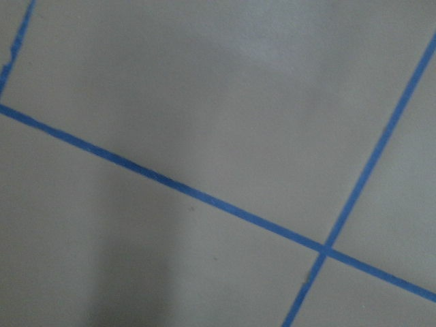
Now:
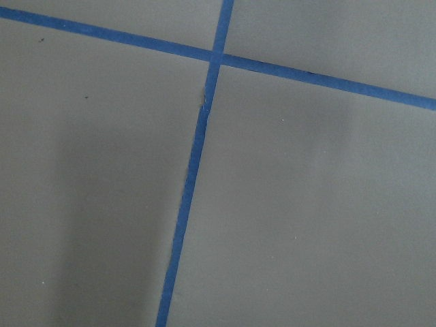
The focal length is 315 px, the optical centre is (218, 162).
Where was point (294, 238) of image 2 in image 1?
out of view
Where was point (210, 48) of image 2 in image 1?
[322, 243]
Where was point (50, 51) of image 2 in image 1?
[196, 219]
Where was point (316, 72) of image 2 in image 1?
[399, 275]
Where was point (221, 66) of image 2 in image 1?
[327, 257]
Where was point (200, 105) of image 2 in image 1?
[304, 283]
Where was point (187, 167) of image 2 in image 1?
out of view
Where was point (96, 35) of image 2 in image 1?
[236, 214]
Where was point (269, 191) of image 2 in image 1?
out of view
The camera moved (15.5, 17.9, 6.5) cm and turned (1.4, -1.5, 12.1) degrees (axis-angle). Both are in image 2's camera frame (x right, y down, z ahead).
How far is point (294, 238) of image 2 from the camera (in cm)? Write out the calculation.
Match in image 1: out of view, so can't triangulate
Depth by eye ≈ 30.5 cm
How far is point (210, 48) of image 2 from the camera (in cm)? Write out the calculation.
Match in image 1: (322, 243)
Lens distortion: small
Without the rotation = (322, 243) rotated by (-1.4, 1.5, -12.1) degrees = (348, 227)
Parallax in y = 227 - 48 = 179 px
Pixels from centre = 227 - 162 = 65 px
Depth = (focal length · move down - pixels from centre · move ahead) / parallax = (315 · 17.9 - 65 · 6.5) / 179 = (5638.5 - 422.5) / 179 = 5216 / 179 = 29.1 cm
